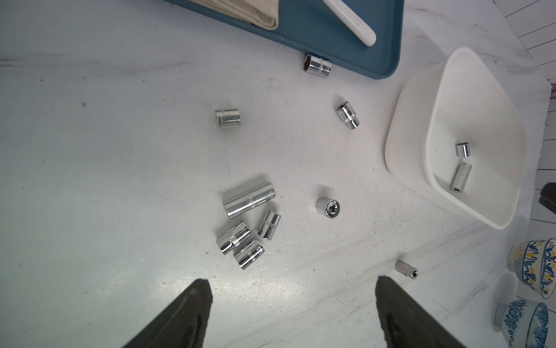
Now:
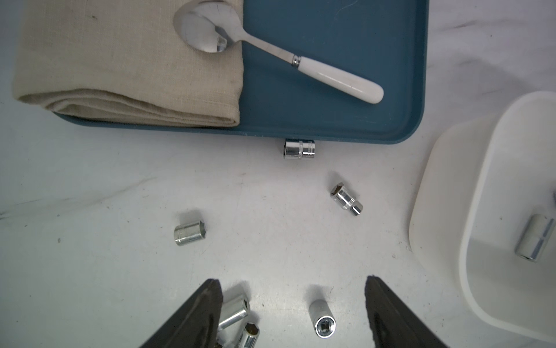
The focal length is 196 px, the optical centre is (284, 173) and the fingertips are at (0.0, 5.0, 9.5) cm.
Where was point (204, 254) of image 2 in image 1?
[235, 144]
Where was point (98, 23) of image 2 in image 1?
out of view
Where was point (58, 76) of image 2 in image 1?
out of view
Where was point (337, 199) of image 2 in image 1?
[341, 113]
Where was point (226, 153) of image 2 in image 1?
[259, 56]
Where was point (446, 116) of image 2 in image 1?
[409, 72]
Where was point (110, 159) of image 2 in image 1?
[148, 32]
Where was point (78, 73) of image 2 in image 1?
out of view
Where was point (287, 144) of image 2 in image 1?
[311, 58]
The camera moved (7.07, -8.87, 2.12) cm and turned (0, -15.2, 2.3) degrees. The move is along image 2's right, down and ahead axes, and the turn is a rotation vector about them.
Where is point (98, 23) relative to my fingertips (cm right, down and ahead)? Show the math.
Match in image 1: out of view, so can't triangulate
Depth ~ 13.5 cm
Right of the camera ~ -12.9 cm
Down from the camera ~ -9.7 cm
Offset = (right, down, depth) - fingertips = (-12.9, -9.7, 13.5) - (0.0, 5.0, 9.5) = (-12.9, -14.7, 4.0) cm
Between the fingers? no
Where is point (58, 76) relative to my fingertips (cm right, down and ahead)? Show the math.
Match in image 1: out of view, so can't triangulate
Depth ~ 11.7 cm
Right of the camera ~ -13.6 cm
Down from the camera ~ -5.4 cm
Offset = (right, down, depth) - fingertips = (-13.6, -5.4, 11.7) - (0.0, 5.0, 9.5) = (-13.6, -10.4, 2.2) cm
Between the fingers? no
